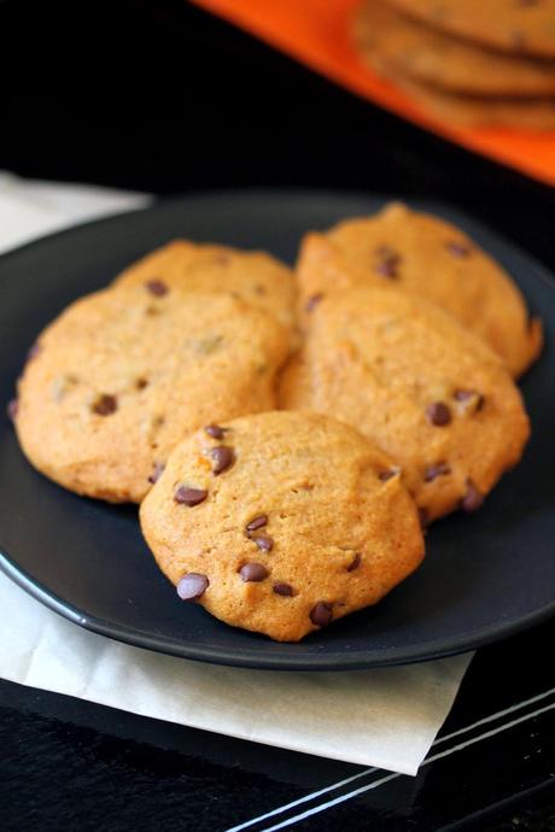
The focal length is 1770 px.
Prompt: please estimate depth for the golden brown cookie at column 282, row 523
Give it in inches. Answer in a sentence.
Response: The distance between the lens and the golden brown cookie at column 282, row 523 is 16.7 inches.

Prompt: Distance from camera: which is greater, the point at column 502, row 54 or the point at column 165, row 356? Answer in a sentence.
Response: Of the two, the point at column 502, row 54 and the point at column 165, row 356, the farther is the point at column 502, row 54.

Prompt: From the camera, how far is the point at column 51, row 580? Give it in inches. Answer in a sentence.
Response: The camera is separated from the point at column 51, row 580 by 17.1 inches.

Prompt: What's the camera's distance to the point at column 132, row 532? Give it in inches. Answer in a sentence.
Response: Measured from the camera, the point at column 132, row 532 is 17.9 inches away.

